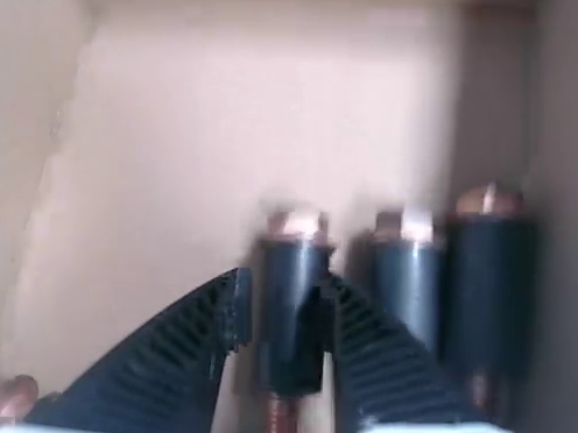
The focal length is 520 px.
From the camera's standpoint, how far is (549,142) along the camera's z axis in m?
0.142

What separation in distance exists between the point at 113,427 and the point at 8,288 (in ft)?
0.309

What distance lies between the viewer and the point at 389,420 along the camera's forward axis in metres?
0.081

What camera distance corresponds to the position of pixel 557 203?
0.132m

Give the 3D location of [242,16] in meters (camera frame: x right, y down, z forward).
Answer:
(-0.016, -0.069, 0.181)

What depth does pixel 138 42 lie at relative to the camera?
0.614ft

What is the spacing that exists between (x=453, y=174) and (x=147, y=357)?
4.13 inches

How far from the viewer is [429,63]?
0.555 feet

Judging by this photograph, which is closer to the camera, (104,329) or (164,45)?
(104,329)

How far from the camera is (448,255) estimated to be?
140 millimetres

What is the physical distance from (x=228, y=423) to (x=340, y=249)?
0.190ft

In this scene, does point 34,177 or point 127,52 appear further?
point 127,52

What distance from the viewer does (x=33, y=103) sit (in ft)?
0.511

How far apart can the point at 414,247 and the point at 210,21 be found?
109 mm

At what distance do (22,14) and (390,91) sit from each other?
0.363ft

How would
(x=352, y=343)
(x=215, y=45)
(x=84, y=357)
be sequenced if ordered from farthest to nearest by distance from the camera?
(x=215, y=45), (x=84, y=357), (x=352, y=343)

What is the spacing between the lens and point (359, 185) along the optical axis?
16.1 centimetres

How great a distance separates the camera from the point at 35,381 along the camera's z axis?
6.13 inches

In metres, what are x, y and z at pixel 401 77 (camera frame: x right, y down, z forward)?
(0.036, -0.045, 0.169)

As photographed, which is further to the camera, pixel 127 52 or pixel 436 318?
pixel 127 52

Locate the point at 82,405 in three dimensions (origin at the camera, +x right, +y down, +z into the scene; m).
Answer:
(-0.032, 0.029, 0.082)

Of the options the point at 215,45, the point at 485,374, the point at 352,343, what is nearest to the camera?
the point at 352,343

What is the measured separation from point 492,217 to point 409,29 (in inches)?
2.85
